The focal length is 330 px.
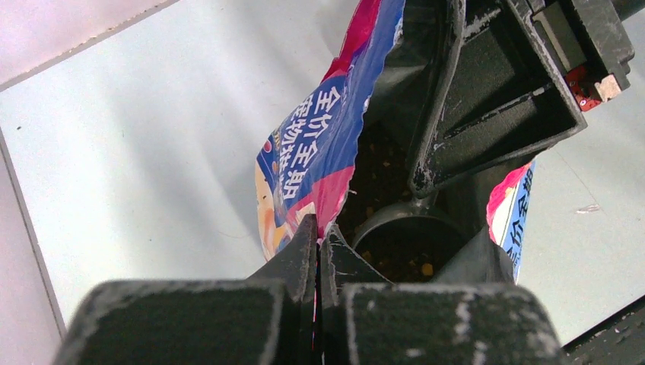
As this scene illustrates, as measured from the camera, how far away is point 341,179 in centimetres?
12.5

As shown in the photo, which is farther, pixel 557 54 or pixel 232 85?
pixel 232 85

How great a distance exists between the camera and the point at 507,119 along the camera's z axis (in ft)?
0.494

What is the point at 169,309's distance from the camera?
0.033m

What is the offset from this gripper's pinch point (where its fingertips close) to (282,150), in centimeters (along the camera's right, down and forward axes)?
(-2.1, -3.6, 3.2)

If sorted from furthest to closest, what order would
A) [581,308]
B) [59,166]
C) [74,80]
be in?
[74,80] → [59,166] → [581,308]

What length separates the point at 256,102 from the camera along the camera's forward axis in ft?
1.571

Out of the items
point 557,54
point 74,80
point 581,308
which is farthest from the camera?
point 74,80

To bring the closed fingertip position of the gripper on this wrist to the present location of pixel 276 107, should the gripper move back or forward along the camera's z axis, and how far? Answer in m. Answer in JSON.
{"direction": "forward", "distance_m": 0.325}

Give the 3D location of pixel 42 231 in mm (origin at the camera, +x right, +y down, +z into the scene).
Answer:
(-395, 68, 454)

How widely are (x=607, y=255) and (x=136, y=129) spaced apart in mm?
654

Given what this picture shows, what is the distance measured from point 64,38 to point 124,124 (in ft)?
0.622

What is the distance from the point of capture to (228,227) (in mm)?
437

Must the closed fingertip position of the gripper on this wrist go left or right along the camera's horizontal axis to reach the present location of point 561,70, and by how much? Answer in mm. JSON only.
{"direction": "right", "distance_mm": 102}

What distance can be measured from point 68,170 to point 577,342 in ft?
2.318

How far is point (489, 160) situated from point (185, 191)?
0.403 metres

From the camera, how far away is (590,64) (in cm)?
13.3

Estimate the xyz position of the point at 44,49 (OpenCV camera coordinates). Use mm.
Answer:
(-448, -215, 517)

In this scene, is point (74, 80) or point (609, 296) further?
point (74, 80)

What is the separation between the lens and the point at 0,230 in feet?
1.472

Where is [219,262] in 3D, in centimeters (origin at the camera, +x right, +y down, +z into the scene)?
(-13.8, 10.4, 42.7)

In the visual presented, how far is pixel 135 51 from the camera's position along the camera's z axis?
51.6cm

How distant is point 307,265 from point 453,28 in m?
0.119

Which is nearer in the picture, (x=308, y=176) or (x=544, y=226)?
(x=308, y=176)

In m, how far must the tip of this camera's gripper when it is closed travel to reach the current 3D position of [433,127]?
0.073

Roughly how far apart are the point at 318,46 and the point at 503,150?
1.313 ft

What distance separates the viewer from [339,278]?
8.0cm
